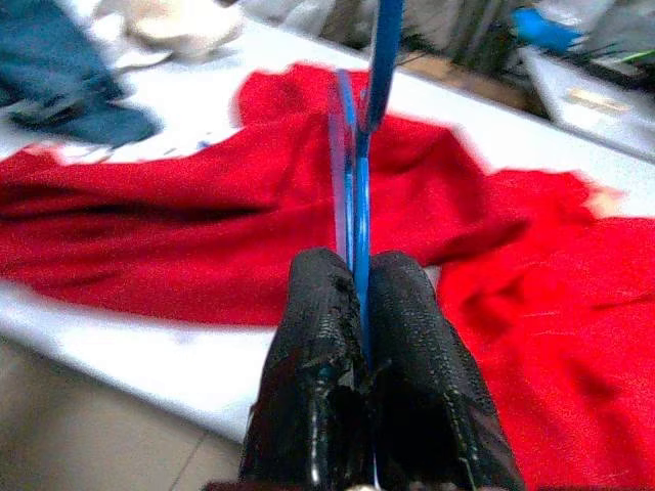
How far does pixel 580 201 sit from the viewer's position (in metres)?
0.381

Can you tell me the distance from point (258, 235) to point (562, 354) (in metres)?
0.184

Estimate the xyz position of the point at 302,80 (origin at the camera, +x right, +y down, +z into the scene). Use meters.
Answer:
(-0.025, -0.183, 0.463)

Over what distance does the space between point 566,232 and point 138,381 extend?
0.326m

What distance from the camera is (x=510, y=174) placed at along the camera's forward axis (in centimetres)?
42.0

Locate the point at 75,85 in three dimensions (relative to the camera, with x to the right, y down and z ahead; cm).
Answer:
(-18.9, -12.0, 31.3)

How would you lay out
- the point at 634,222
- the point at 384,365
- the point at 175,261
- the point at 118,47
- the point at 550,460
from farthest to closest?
the point at 118,47
the point at 634,222
the point at 175,261
the point at 550,460
the point at 384,365

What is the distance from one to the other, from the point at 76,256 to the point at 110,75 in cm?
20.1

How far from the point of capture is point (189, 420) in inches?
7.21

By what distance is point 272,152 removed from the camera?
10.20 inches

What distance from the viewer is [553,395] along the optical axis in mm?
199

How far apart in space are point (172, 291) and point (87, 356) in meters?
0.048

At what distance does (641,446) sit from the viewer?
0.609 ft

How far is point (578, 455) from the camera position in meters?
0.176

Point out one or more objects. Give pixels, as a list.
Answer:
- blue hanger [360,153]

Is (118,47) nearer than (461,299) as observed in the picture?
No

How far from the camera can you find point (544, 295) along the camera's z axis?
0.260 m

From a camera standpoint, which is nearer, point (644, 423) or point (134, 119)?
point (644, 423)
